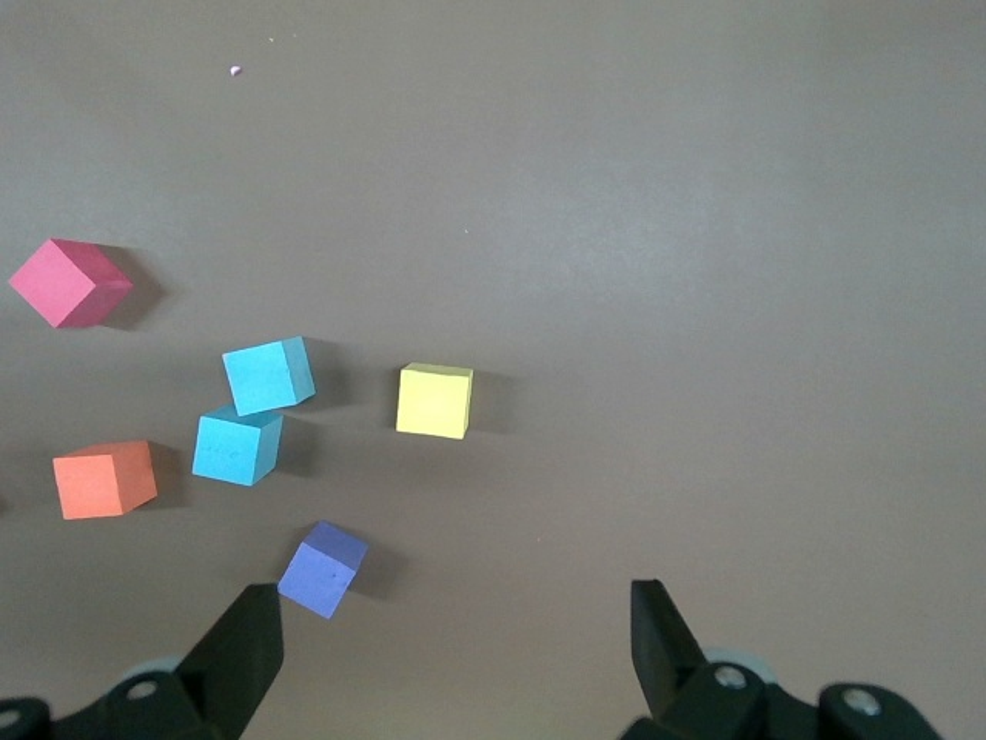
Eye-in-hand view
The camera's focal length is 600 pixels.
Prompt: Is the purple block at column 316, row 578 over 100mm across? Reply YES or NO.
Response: NO

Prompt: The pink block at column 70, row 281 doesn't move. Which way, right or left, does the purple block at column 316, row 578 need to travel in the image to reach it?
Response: left

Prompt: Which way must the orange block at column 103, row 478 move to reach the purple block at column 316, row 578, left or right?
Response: right

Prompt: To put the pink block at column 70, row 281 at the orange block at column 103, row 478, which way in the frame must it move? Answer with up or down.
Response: down

